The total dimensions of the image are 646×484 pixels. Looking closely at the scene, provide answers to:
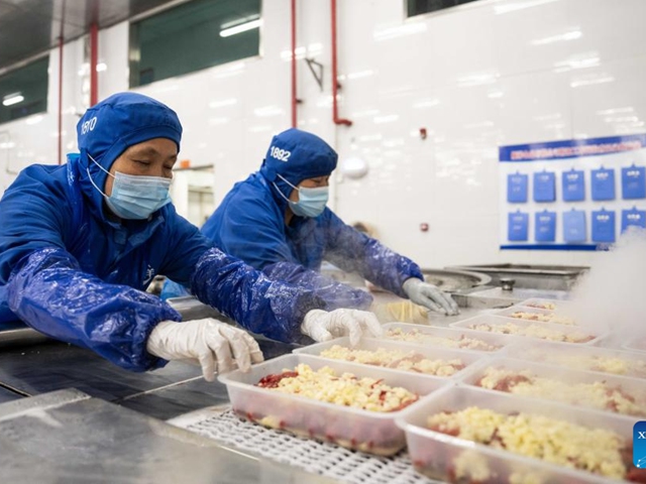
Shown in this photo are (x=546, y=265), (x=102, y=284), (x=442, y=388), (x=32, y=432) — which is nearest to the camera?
(x=32, y=432)

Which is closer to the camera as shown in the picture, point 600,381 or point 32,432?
point 32,432

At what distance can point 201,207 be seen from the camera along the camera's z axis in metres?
7.32

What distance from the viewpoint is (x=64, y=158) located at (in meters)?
7.17

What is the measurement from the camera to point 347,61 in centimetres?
515

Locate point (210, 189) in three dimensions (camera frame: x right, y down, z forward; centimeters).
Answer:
(-158, -74, 718)

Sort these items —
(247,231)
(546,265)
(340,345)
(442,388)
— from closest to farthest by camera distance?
(442,388)
(340,345)
(247,231)
(546,265)

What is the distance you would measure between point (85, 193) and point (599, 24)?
3.93 metres

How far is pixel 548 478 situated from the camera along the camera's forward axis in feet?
2.09

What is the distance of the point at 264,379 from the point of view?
3.47ft

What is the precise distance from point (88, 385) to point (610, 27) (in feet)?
13.9

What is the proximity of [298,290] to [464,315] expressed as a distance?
3.01 ft

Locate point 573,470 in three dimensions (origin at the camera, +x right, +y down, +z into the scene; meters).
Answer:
(0.29, 0.27, 0.63)

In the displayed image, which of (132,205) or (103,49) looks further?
(103,49)

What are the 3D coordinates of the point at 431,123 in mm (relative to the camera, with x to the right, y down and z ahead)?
(960, -1054, 4661)

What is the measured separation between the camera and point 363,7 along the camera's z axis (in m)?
5.04

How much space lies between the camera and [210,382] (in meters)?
1.17

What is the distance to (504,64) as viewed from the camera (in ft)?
14.1

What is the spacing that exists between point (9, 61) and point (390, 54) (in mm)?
6749

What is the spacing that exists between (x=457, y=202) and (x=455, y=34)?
1.44 meters

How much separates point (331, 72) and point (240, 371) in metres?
4.60

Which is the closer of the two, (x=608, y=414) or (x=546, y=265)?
(x=608, y=414)

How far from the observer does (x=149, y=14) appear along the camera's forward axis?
21.6 feet
